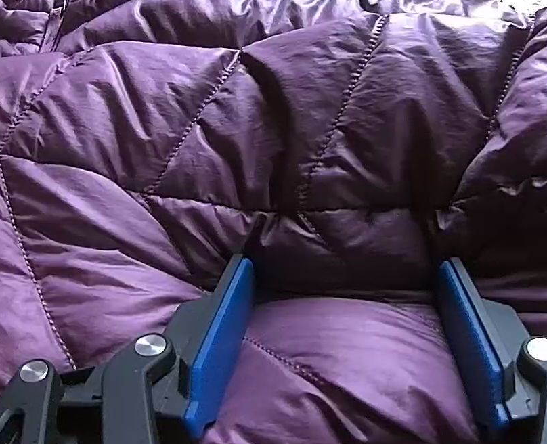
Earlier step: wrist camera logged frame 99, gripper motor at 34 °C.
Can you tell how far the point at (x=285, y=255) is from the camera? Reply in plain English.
The range from the camera to the point at (x=285, y=255) is 11 cm.

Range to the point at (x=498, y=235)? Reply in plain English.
The photo places the point at (x=498, y=235) at a depth of 10 cm.

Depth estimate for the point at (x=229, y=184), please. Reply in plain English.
Looking through the camera, the point at (x=229, y=184) is about 12 cm away.

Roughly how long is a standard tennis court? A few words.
About 23.8 metres

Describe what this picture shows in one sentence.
A gripper with two blue-padded dark fingers is reaching into shiny purple quilted fabric with stitched seams.

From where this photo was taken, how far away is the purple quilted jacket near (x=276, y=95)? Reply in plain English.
From where the picture was taken, the purple quilted jacket near (x=276, y=95) is about 12 cm away.

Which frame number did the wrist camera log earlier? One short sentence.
The wrist camera logged frame 99.

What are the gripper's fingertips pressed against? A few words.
Shiny purple quilted fabric

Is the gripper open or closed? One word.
Open

